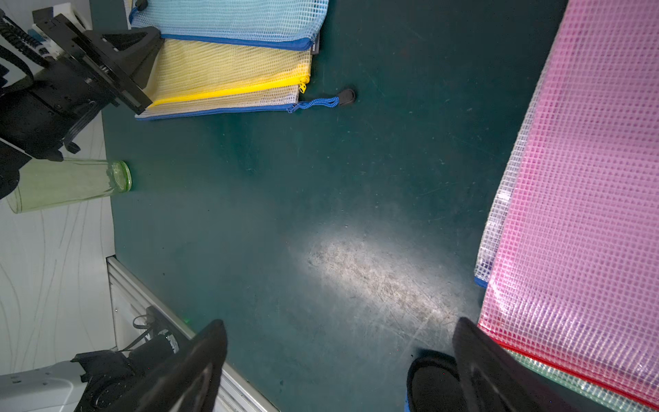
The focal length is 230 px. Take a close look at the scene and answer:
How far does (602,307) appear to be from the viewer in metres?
0.152

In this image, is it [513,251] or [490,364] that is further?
[513,251]

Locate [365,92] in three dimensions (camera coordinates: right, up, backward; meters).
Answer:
(0.033, 0.096, -0.214)

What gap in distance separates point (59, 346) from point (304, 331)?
2.365ft

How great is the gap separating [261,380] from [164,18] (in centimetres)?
51.2

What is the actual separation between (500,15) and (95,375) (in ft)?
2.058

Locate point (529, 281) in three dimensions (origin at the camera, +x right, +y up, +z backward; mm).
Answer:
(146, -53, -169)

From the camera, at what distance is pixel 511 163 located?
0.169 m

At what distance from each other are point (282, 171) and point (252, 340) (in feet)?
0.834

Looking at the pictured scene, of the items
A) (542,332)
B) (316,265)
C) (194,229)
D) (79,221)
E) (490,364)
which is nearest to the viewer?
(490,364)

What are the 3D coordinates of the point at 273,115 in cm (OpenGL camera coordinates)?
(-6.7, 9.7, -27.0)

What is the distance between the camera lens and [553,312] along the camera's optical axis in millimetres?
165

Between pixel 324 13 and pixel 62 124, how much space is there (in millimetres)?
325

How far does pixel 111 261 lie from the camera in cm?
58.9

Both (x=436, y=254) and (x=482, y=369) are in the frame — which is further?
(x=436, y=254)

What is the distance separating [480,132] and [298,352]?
0.315 m

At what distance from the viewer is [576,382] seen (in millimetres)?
170

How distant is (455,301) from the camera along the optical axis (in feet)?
0.672

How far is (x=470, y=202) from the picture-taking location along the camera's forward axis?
0.188 meters

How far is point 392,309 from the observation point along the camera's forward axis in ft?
0.770

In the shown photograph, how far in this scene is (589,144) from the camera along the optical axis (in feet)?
0.483

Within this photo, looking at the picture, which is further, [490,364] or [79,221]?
[79,221]

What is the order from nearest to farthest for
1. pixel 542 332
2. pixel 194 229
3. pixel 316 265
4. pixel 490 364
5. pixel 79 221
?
pixel 490 364, pixel 542 332, pixel 316 265, pixel 194 229, pixel 79 221
